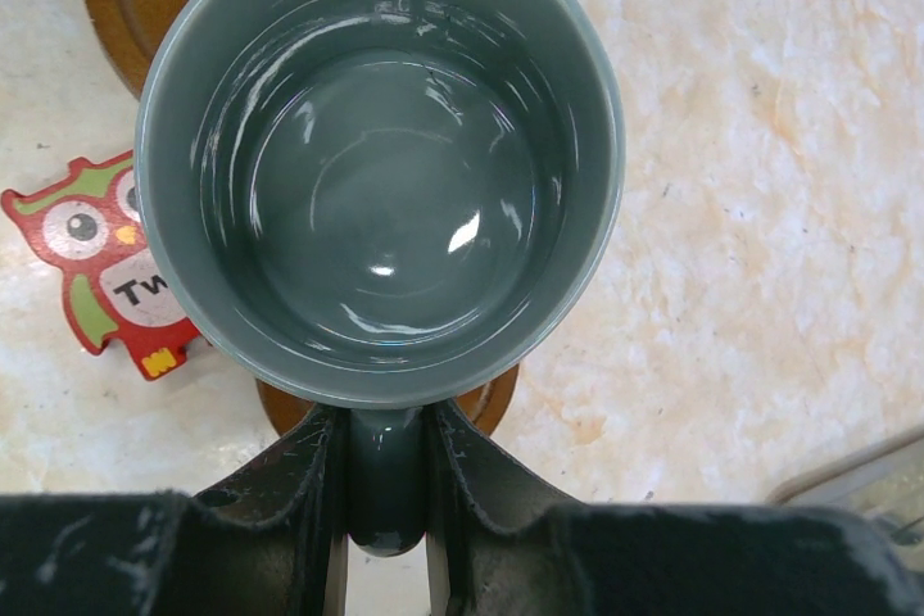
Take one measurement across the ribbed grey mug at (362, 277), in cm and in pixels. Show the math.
Actual size ≈ 7.7 cm
Edges: (166, 277), (589, 277)
Size in the image = 589 − 166 = 423 px
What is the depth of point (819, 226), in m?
0.324
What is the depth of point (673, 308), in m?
0.284
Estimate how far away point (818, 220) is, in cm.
32.3
